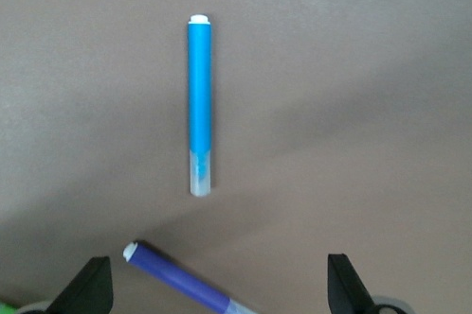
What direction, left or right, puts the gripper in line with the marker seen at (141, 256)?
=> left
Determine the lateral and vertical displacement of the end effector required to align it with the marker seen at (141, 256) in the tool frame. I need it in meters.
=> 0.068 to the left and 0.055 down
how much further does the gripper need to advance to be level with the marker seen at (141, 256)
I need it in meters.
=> 0.118
